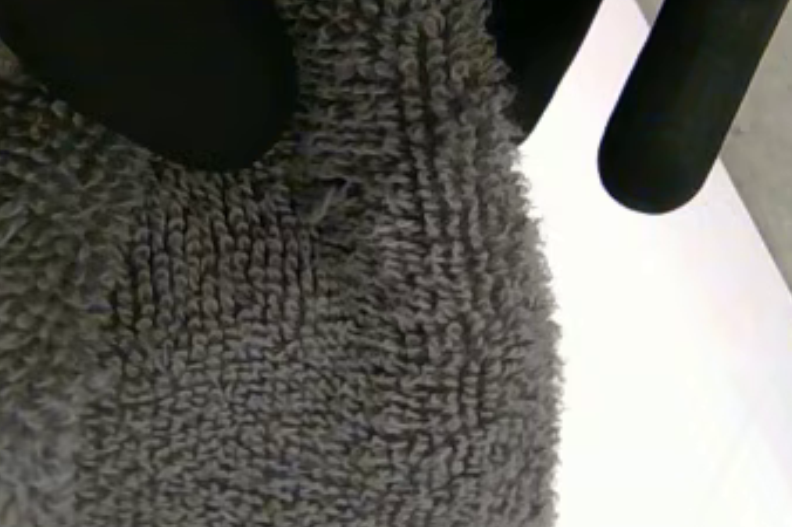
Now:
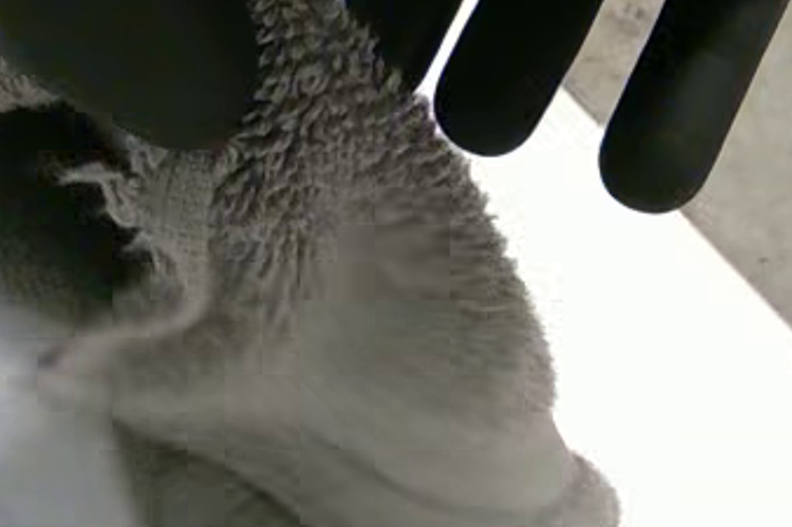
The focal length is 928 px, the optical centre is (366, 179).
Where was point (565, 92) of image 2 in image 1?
out of view
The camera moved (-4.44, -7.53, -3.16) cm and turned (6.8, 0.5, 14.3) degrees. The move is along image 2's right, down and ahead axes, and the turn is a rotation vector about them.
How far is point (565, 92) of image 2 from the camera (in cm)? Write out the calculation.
Match in image 1: out of view, so can't triangulate
Estimated depth: about 68.5 cm
